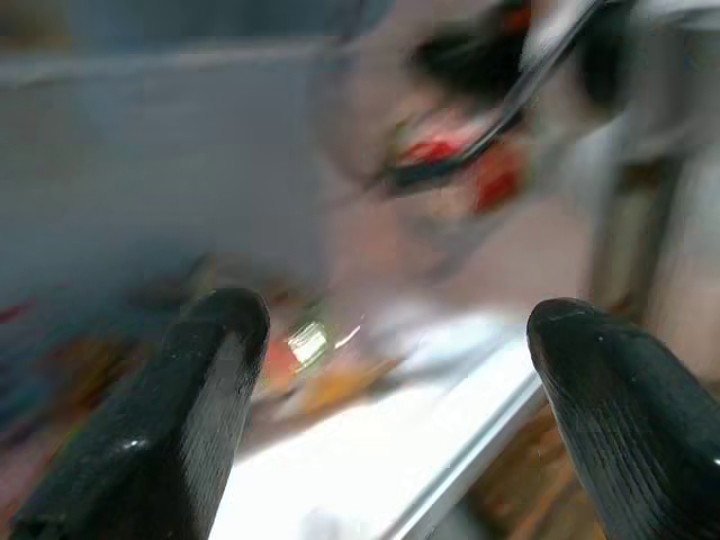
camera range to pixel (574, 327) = 84 millimetres
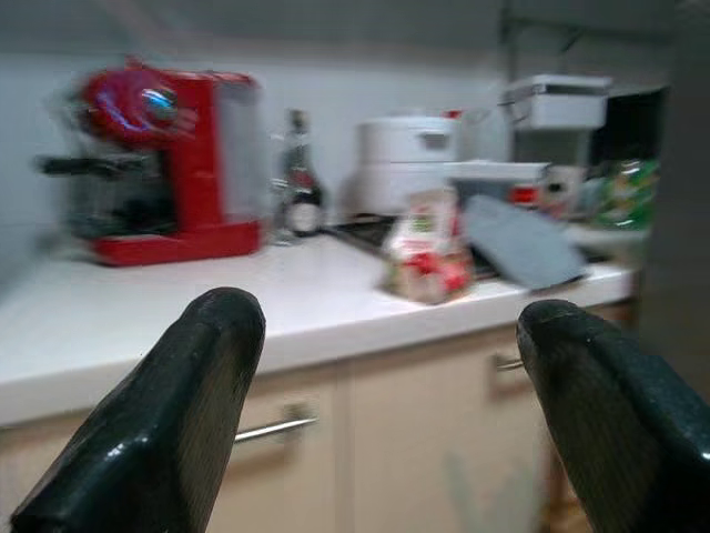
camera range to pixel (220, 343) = 76 millimetres
